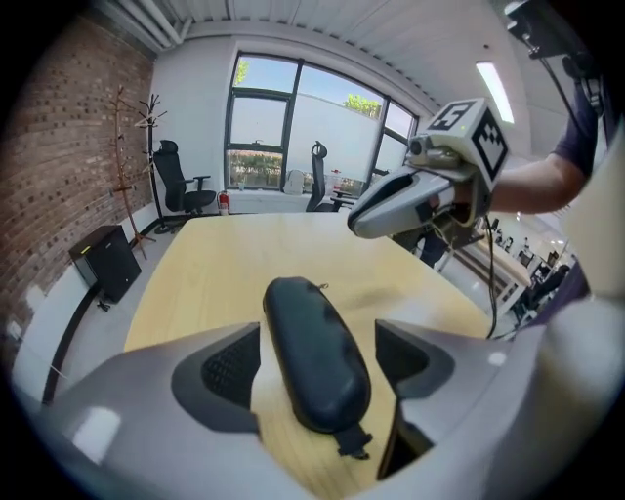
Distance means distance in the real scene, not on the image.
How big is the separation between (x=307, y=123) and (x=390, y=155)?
173.6cm

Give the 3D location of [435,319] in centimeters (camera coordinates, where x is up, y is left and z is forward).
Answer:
(-12.1, -20.6, 19.7)

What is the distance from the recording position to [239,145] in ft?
5.71

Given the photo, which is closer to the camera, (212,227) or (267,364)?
(267,364)

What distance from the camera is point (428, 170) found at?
123 millimetres

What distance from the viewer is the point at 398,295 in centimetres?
23.9

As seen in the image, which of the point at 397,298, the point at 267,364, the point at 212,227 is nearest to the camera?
the point at 267,364

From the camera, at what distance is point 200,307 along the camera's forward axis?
16.3 centimetres

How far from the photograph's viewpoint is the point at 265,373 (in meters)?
0.12

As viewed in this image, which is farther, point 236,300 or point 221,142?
point 221,142

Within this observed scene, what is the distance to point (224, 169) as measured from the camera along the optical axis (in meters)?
1.83

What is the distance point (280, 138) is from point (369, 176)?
173.3 cm

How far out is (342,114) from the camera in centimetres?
185.8

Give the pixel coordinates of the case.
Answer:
[313,357]

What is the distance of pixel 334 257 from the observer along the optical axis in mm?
312

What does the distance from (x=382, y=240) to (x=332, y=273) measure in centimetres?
24.3

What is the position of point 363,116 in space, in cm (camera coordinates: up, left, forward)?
(229.1, -83.2, 194.4)

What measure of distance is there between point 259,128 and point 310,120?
76.7 cm
